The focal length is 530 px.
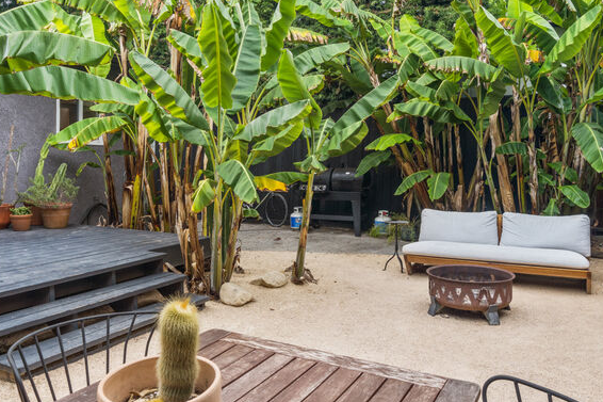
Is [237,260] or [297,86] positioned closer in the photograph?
[297,86]

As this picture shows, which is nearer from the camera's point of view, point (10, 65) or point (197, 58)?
point (10, 65)

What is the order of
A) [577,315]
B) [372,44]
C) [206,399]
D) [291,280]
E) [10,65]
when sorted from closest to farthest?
1. [206,399]
2. [10,65]
3. [577,315]
4. [291,280]
5. [372,44]

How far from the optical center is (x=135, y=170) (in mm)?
6233

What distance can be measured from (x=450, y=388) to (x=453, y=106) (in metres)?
5.41

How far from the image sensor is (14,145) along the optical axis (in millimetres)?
7010

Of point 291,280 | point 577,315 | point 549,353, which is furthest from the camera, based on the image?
point 291,280

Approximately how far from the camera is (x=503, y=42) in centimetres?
544

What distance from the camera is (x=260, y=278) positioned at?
18.9 ft

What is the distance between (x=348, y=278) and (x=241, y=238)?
3.28 metres

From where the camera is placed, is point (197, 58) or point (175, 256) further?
point (175, 256)

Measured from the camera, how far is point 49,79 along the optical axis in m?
2.82

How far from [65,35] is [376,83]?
528cm

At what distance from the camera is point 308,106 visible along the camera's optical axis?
4491 millimetres

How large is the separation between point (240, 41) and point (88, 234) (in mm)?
3023

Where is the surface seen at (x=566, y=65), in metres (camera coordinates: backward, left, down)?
(-5.99, -3.00, -1.55)

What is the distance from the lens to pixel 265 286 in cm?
572

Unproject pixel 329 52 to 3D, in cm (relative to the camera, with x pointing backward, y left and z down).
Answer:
(-545, -29, -155)

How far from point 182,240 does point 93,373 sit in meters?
1.99

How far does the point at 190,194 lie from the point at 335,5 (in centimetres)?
341

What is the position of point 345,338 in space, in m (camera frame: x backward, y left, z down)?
(-4.19, -0.34, 1.06)

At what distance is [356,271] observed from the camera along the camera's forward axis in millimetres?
6627

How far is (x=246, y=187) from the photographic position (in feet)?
14.0
